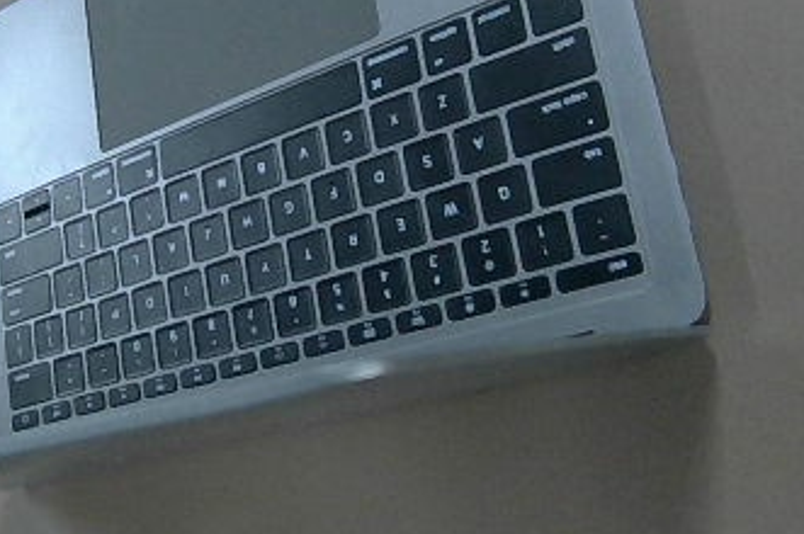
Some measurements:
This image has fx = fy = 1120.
[INFO] the keyboard at pixel <428, 183> grip opening: 0.10 m.
[INFO] the keyboard at pixel <428, 183> camera depth: 0.38 m.
